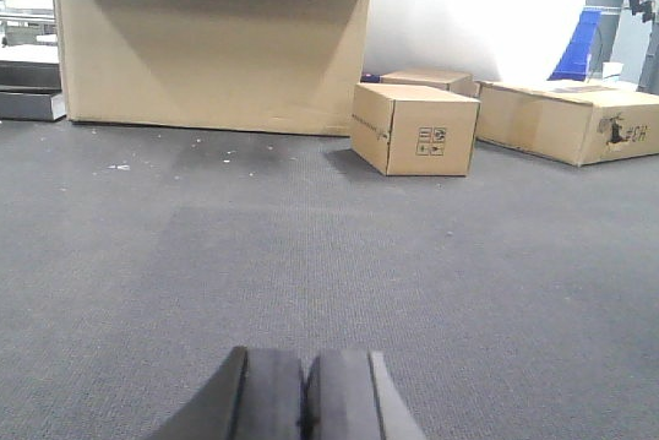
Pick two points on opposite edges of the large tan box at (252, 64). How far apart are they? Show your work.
Physical size ≈ 44.2 cm
Endpoints: (63, 64), (360, 64)
Size in pixels = 360 - 63 = 297 px
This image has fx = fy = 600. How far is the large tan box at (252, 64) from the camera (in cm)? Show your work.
Depth = focal length * physical size / size in pixels = 600 * 44.2 / 297 = 89.3 cm
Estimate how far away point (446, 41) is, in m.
1.048
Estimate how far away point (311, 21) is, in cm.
90.0
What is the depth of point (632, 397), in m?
0.355
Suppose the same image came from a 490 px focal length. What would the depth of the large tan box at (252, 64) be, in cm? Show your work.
Depth = focal length * physical size / size in pixels = 490 * 44.2 / 297 = 72.9 cm
